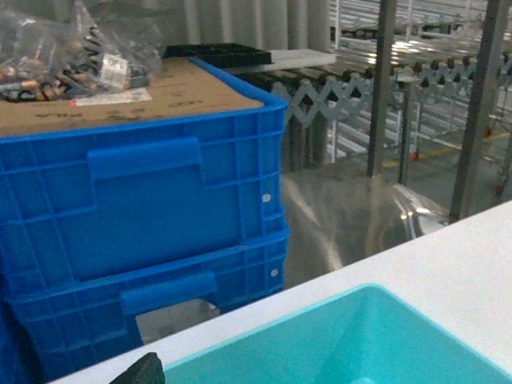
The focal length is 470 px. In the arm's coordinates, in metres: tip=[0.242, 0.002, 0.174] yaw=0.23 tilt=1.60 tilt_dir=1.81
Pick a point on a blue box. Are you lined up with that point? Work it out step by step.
Blue box: at (419, 335)
Where the gripper would land if lowered vertically: below the picture
Error right in the picture ≈ 0.067 m
Error up in the picture ≈ 0.199 m
Picture right, in the arm's axes = (cos(yaw), sin(yaw)) = (cos(0.23), sin(0.23)) = (0.974, 0.228)
Picture up, in the arm's axes = (-sin(yaw), cos(yaw)) = (-0.228, 0.974)
Move = error right × picture right + error up × picture up = 0.067 × (0.974, 0.228) + 0.199 × (-0.228, 0.974) = (0.020, 0.209) m
New position = tip + move = (0.242, 0.002) + (0.020, 0.209) = (0.262, 0.211) m
Distance to move = √(0.020² + 0.209²) = 0.210 m
Lined up (within 0.02 m)? 0.210 ≥ 0.02, so no
